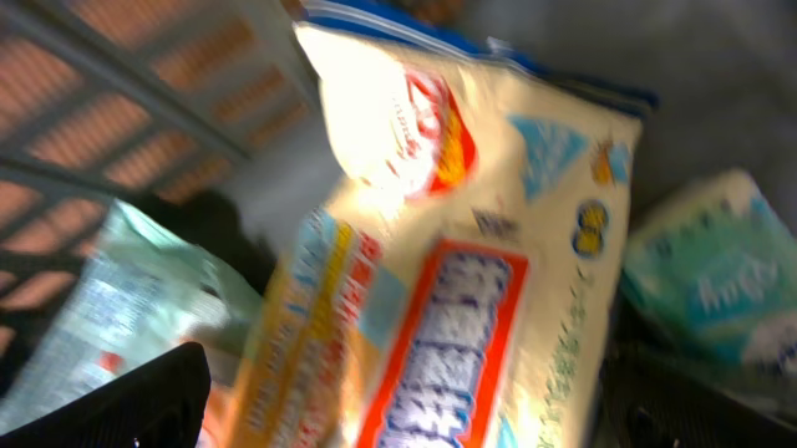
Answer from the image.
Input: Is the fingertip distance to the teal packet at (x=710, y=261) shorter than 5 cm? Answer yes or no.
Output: no
